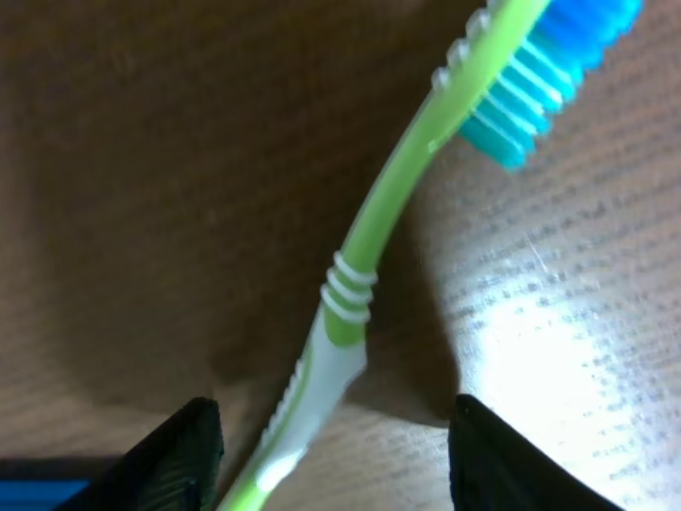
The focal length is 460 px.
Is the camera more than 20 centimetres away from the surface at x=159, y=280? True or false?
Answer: False.
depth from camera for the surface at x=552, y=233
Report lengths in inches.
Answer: 3.4 inches.
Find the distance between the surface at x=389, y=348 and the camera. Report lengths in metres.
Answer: 0.095 metres.
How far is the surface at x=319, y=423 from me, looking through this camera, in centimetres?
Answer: 9.0 centimetres.
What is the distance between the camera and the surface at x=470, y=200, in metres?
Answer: 0.085 metres.
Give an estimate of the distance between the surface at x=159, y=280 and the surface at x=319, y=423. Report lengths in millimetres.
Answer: 43 millimetres.
